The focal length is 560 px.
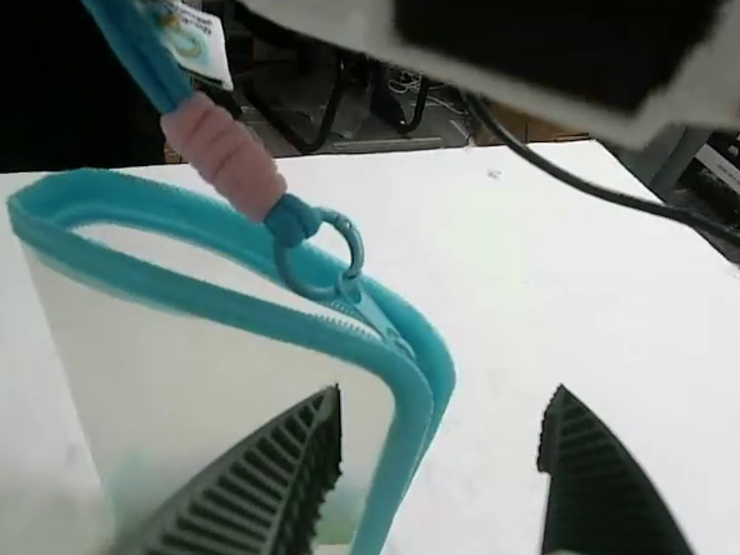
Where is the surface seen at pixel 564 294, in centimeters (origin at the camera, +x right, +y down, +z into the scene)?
(15.9, 1.4, 46.3)

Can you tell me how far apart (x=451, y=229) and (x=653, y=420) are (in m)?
0.217

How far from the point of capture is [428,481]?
0.334m

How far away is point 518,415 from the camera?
14.73 inches

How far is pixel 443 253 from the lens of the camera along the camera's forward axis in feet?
1.563

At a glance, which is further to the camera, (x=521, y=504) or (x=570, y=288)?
(x=570, y=288)

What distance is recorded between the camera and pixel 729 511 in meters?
0.348

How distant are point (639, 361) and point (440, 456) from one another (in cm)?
18.3

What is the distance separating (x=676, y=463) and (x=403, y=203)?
0.293 metres

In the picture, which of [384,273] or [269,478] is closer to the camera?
[269,478]

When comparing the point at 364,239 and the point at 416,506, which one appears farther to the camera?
the point at 364,239

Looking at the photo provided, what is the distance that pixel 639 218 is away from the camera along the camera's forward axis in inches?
21.71

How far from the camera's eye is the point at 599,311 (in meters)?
0.455

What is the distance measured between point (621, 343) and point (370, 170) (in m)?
0.268

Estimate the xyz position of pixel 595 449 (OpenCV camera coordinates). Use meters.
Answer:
(0.042, 0.032, 0.105)

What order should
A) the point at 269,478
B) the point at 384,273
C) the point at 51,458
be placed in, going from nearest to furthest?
the point at 269,478, the point at 51,458, the point at 384,273

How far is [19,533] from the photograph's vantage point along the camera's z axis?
0.924 ft

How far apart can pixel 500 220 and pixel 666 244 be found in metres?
0.158

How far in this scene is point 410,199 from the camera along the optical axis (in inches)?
20.50

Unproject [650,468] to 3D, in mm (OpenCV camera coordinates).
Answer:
(180, 122, 363)

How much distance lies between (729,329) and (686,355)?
59 millimetres

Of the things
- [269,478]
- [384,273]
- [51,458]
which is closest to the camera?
[269,478]

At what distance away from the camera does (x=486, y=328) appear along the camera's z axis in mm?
425
